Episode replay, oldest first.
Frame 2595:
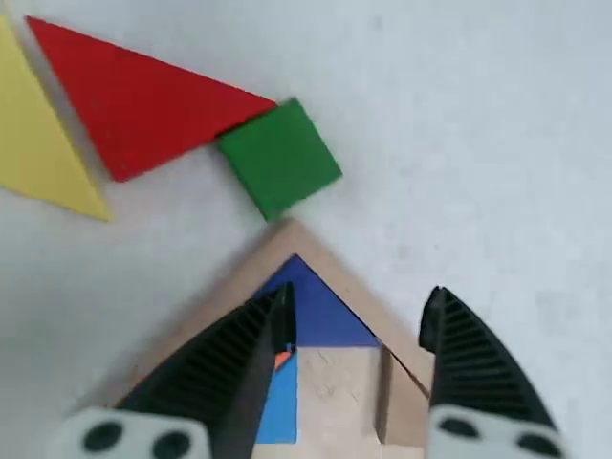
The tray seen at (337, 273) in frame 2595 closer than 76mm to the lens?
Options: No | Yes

No

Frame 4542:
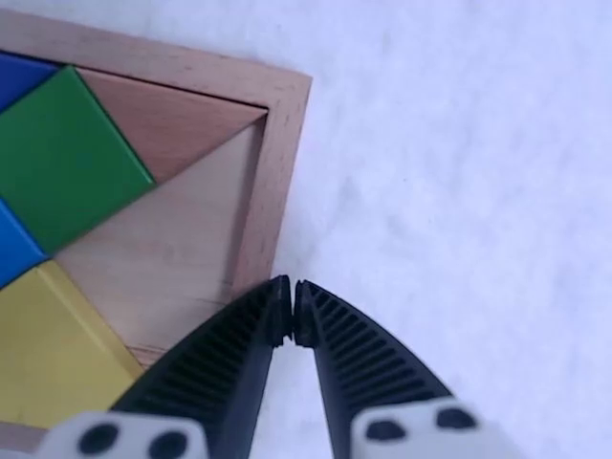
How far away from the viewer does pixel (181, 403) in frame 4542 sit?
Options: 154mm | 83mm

83mm

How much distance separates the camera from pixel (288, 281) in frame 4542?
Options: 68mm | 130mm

130mm

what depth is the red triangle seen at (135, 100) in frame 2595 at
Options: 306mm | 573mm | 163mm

163mm

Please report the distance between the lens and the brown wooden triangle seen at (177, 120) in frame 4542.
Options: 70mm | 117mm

117mm

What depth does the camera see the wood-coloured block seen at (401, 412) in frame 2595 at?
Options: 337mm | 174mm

174mm

